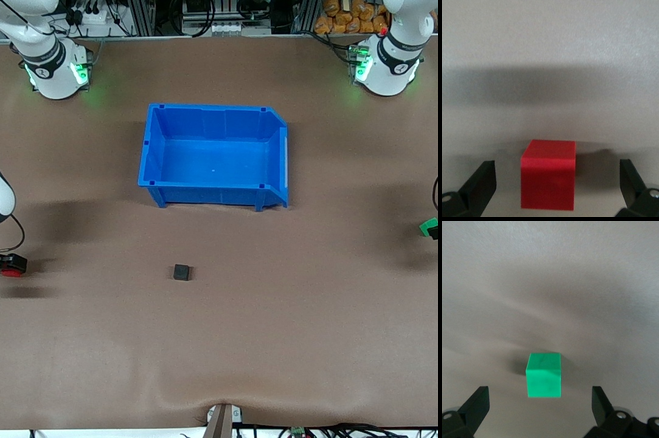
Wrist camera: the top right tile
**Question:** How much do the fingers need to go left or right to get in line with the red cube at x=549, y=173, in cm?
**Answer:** Left 0.4 centimeters

